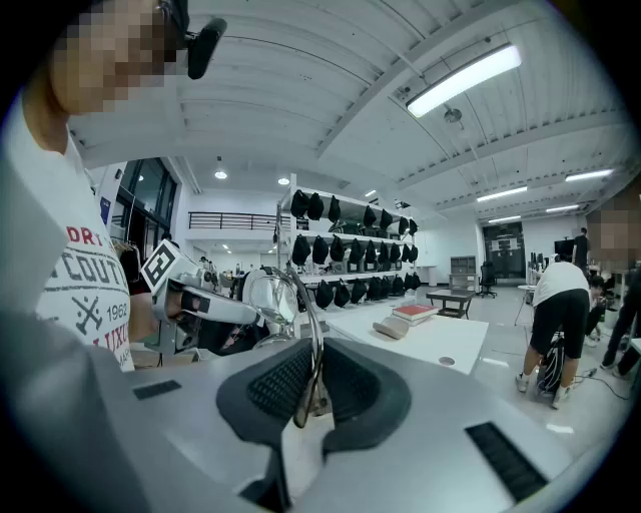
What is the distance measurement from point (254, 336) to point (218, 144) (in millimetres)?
2596

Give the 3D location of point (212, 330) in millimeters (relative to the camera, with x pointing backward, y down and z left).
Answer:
(-176, 99, 155)

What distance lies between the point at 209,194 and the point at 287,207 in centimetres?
609.5

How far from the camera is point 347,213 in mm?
1981

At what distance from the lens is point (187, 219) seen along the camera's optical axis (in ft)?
16.054

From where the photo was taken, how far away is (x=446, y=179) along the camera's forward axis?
2550 millimetres

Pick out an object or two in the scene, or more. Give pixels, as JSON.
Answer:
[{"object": "thin metal wire-framed glasses", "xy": [263, 296]}]

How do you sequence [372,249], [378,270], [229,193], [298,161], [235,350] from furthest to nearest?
1. [229,193]
2. [298,161]
3. [378,270]
4. [372,249]
5. [235,350]

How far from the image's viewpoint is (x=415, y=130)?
1.505 meters

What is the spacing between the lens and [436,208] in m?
3.863

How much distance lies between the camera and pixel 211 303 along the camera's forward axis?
0.520 ft

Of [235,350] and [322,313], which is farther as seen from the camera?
[322,313]

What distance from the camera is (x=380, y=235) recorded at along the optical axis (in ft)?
6.772

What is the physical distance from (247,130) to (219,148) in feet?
1.980

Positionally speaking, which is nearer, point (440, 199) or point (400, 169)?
point (400, 169)

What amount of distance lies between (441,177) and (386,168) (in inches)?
52.81

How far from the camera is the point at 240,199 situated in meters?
5.868

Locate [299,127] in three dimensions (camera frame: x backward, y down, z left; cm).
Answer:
(-159.8, -174.1, 29.7)
